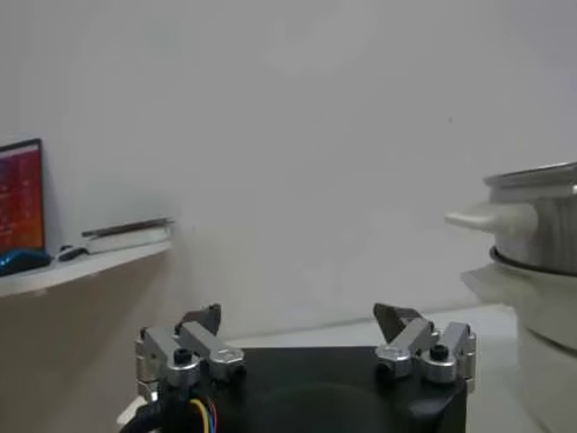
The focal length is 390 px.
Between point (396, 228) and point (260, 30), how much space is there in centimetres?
42.9

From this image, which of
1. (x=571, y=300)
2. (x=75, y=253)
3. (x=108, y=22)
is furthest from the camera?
(x=108, y=22)

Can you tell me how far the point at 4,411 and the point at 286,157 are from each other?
79.2cm

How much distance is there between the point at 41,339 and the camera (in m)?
0.771

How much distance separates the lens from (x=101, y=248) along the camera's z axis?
664 mm

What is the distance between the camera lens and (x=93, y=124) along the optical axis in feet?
2.448

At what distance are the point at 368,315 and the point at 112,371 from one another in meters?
0.513

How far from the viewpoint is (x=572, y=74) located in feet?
2.048

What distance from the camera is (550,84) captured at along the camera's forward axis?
2.063 ft

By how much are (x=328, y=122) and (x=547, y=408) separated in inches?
20.22

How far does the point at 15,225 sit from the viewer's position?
2.437 ft

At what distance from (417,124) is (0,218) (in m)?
0.814

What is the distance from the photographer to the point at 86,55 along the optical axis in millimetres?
746

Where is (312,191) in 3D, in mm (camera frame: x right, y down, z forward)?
(41, -44, 688)

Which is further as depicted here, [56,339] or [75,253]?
[56,339]

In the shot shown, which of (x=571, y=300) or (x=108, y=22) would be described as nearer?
(x=571, y=300)

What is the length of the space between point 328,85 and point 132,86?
1.228ft

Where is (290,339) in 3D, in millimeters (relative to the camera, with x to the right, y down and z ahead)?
(4, 216, 677)

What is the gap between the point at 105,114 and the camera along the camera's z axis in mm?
742

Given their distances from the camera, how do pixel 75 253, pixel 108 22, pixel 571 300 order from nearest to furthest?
pixel 571 300 → pixel 75 253 → pixel 108 22

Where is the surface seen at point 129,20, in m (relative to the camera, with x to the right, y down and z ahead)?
(-0.305, -0.375, 0.731)

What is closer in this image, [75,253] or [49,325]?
[75,253]

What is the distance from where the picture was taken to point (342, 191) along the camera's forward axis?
0.680 m
